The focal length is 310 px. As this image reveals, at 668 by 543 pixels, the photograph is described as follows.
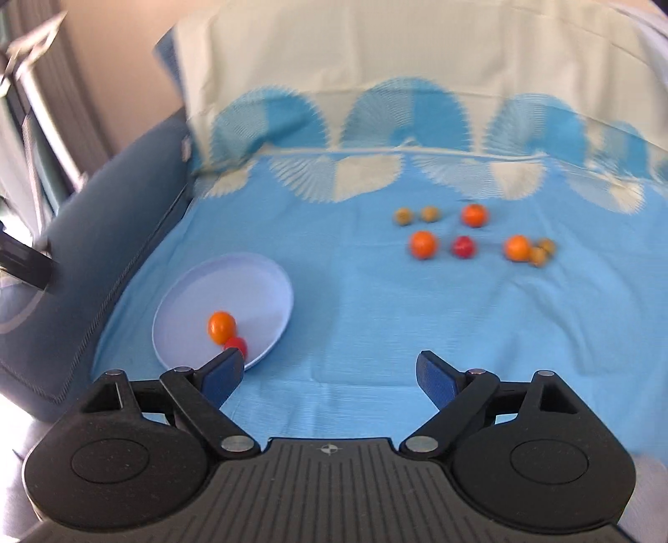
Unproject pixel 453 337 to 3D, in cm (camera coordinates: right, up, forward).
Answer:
(13.3, -6.3, 31.9)

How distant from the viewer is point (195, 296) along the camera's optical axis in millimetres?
405

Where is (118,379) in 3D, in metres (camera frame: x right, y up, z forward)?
(-0.066, -0.031, 0.077)

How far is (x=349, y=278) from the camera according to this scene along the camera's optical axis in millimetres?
405

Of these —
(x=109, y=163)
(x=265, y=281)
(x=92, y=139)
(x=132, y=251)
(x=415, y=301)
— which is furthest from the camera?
(x=92, y=139)

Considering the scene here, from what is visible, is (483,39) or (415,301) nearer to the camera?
(415,301)

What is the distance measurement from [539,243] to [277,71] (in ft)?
1.828

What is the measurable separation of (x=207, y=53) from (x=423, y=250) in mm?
583

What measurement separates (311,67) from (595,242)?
1.952ft

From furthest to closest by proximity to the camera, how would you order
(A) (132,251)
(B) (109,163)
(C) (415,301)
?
(B) (109,163) → (A) (132,251) → (C) (415,301)

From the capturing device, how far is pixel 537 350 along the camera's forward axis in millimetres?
283

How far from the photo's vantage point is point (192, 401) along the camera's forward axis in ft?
0.239

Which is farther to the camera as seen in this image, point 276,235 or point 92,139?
point 92,139

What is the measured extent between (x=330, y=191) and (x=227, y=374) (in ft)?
1.517

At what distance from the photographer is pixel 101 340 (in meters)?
0.373

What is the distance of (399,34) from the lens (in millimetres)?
443

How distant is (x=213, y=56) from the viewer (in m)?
0.493

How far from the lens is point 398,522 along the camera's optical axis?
0.121ft

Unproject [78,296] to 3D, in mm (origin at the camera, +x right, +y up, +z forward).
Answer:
(-361, -23, 339)

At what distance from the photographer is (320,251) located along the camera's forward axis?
446 mm

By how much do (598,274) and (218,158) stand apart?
72.9cm

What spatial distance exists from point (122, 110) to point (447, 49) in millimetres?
965

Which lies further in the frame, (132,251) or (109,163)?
(109,163)
